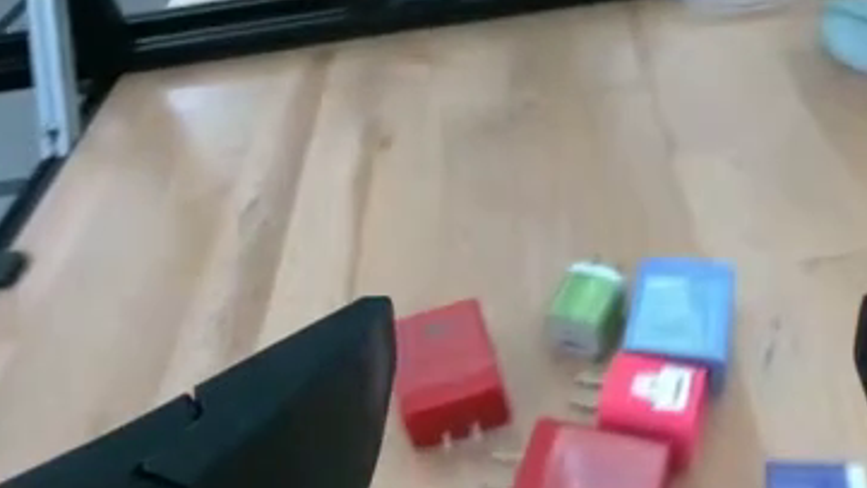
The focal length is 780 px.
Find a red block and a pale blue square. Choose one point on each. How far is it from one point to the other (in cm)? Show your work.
Red block: pixel (450, 366), depth ≈ 33.5 cm
Pale blue square: pixel (683, 311), depth ≈ 34.1 cm
Difference in the image plane ≈ 10.4 cm
Depth difference = 34.1 − 33.5 = 0.6 cm
Total distance = √(difference in the image plane² + depth difference²) = √(10.4² + 0.6²) = 10.4 cm
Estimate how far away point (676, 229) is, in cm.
42.0
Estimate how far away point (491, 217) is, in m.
0.44
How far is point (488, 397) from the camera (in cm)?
32.6
